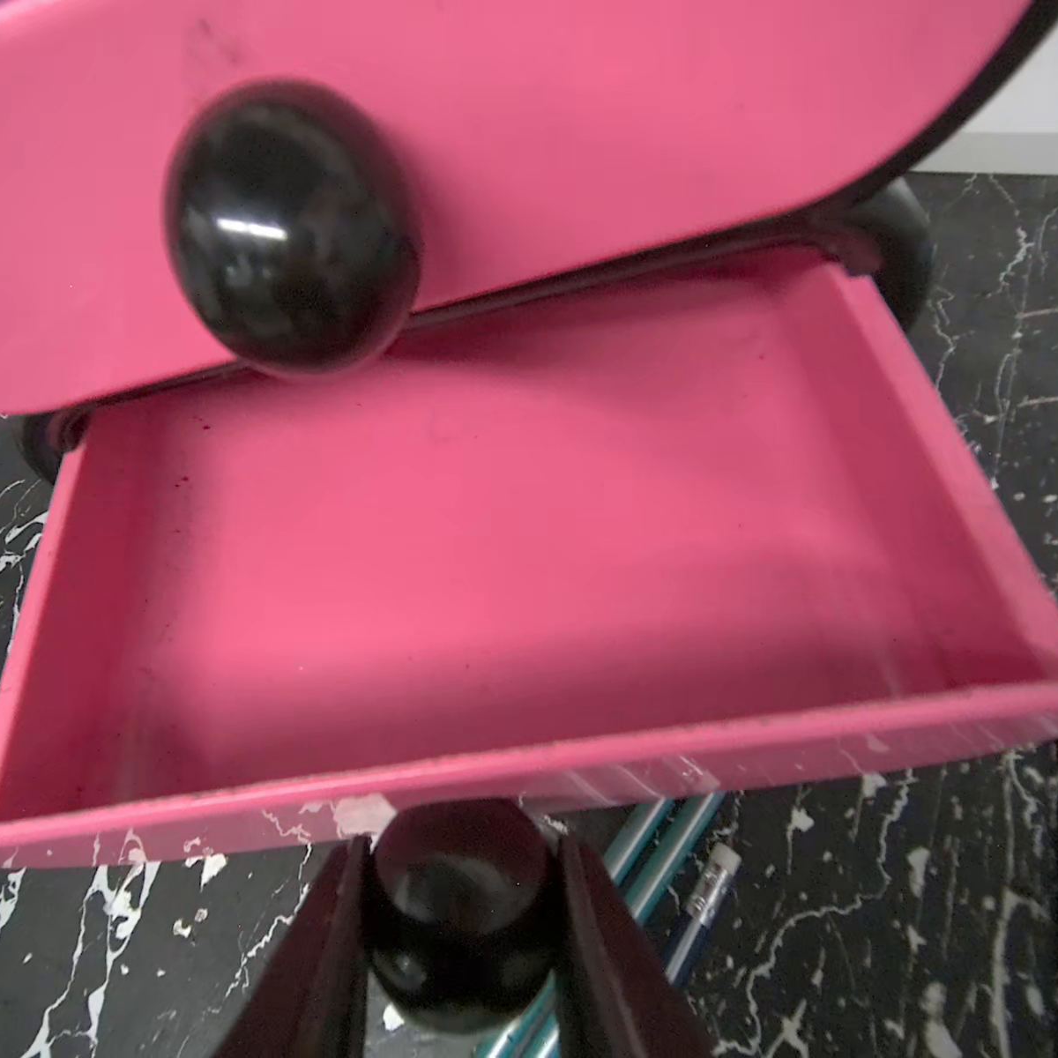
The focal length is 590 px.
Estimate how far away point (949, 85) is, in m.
0.077
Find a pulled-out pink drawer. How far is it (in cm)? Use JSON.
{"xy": [623, 553], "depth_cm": 12.4}
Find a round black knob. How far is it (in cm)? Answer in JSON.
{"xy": [294, 236], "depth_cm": 6.9}
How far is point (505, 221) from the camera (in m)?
0.087
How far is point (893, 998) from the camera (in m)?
0.143
